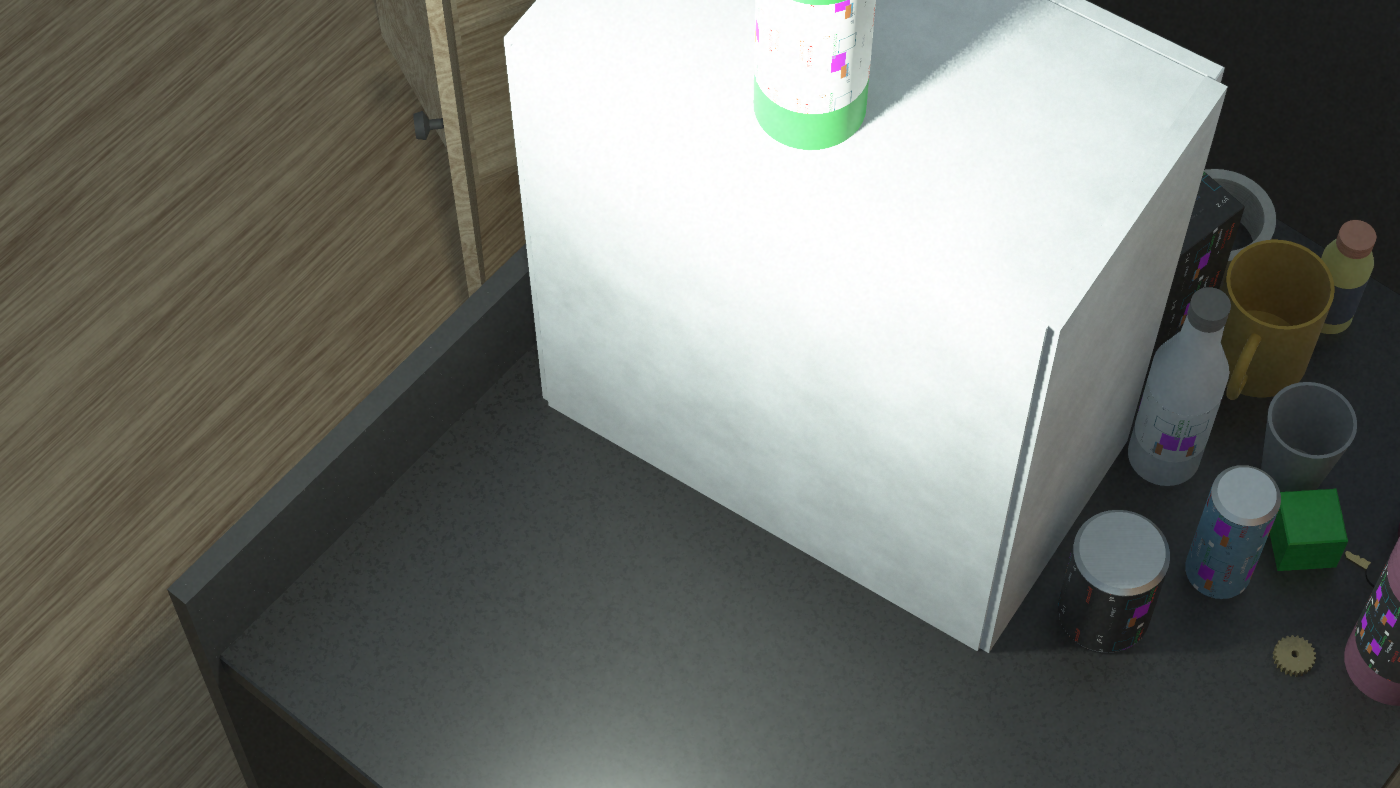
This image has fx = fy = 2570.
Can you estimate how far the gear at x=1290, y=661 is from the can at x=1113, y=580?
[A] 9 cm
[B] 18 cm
[B] 18 cm
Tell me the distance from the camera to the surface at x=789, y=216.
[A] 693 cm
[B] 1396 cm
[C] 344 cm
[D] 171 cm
[D] 171 cm
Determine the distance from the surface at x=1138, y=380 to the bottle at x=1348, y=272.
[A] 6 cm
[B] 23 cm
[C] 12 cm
[B] 23 cm
